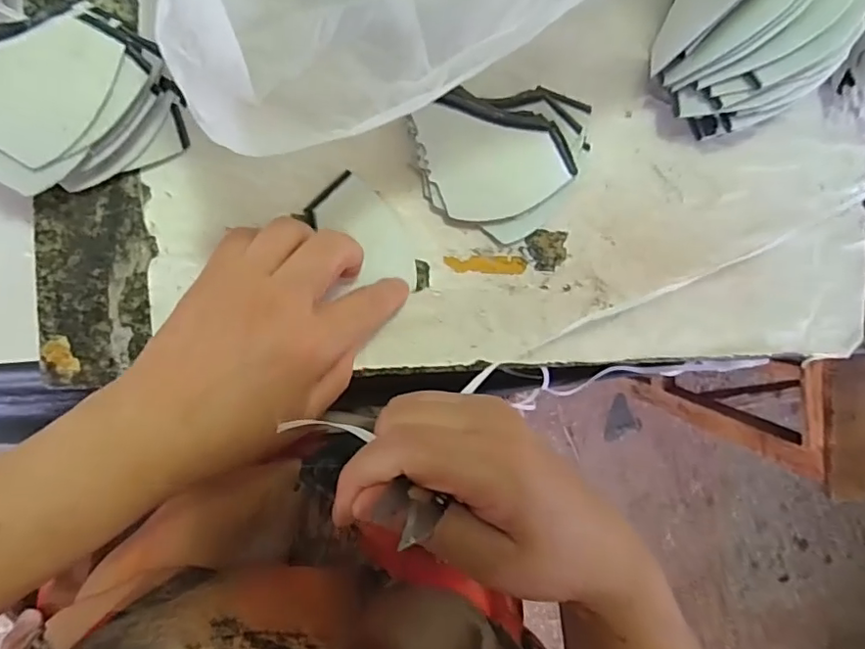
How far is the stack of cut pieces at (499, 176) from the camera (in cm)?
31.5
